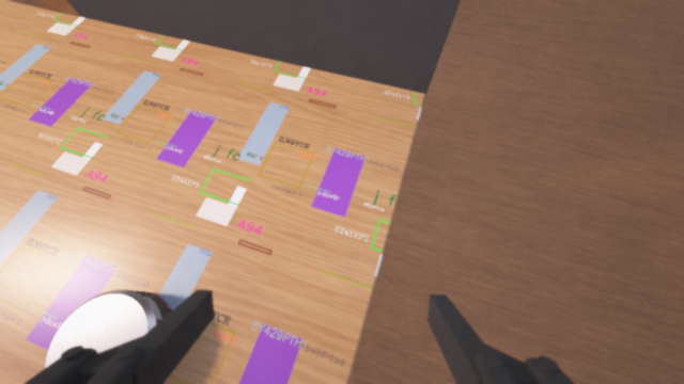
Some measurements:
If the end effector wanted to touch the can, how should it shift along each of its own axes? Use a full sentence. Reaching the can means the fingers travel 0.183 m left, 0.075 m down and 0.087 m forward.
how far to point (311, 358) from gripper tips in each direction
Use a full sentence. Measured from the fingertips in the gripper frame, point (311, 358) lies 0.019 m left, 0.118 m down and 0.098 m forward.
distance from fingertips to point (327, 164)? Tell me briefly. Distance from the fingertips to point (327, 164): 0.216 m.
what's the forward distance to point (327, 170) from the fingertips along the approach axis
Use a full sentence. Depth-wise, along the approach, point (327, 170) lies in front of the fingers by 0.207 m.
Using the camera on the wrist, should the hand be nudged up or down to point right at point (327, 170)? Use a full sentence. For the fingers to point right at point (327, 170), the wrist-cam view says move up.
